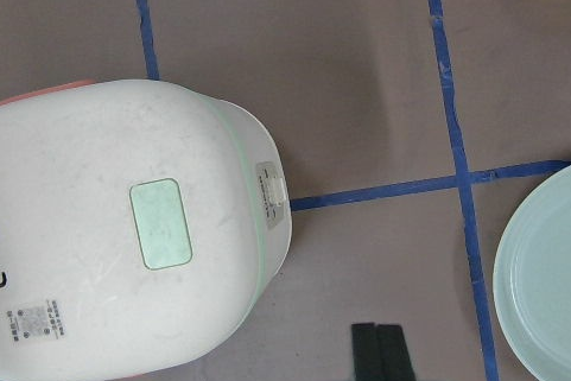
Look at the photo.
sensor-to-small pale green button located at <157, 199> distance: 28 cm
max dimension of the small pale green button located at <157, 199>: 4 cm
